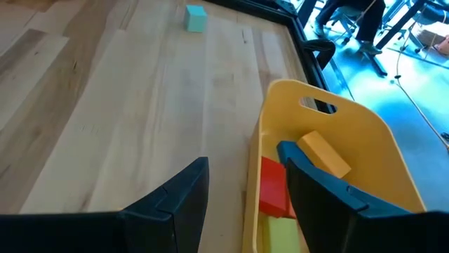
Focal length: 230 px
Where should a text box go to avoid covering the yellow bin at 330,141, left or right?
Left.
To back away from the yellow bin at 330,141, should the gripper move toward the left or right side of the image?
Left.
